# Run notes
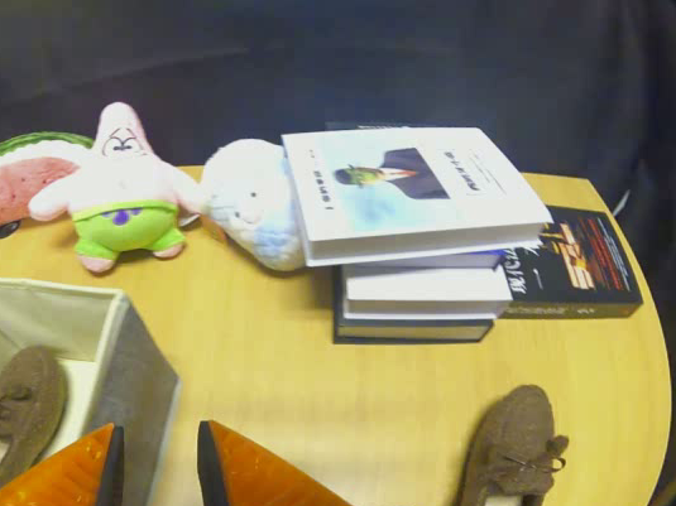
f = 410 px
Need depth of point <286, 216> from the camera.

43.3 cm

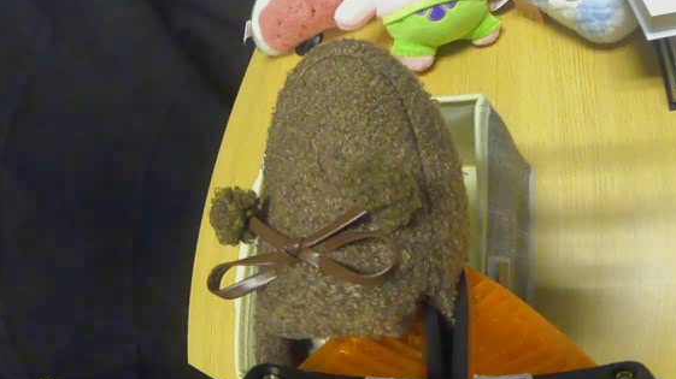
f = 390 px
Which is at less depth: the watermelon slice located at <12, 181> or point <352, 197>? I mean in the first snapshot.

point <352, 197>

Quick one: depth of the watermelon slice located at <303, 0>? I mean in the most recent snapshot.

50.9 cm

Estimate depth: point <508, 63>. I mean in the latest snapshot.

40.9 cm

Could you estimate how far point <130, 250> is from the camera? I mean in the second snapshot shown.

86.4 cm

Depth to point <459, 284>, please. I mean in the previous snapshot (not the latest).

39.9 cm

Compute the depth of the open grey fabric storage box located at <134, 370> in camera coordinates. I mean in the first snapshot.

25.6 cm

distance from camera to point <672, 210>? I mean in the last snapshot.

27.1 cm

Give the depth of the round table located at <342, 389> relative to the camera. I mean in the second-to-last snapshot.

39.3 cm

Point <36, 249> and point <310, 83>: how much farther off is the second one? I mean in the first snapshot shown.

10.3 cm

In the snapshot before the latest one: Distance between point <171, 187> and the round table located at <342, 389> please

33.6 cm

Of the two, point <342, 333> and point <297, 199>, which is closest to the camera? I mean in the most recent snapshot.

point <342, 333>

